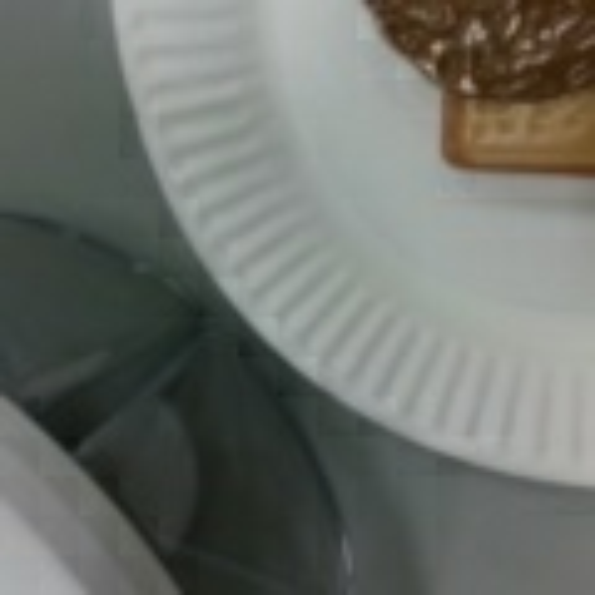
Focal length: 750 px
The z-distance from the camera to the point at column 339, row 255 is 8.4 inches.
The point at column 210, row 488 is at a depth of 10.8 inches.
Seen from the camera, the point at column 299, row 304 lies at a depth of 8.5 inches.
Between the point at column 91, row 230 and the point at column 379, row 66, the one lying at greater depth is the point at column 91, row 230.
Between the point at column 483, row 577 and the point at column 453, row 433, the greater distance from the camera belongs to the point at column 483, row 577.
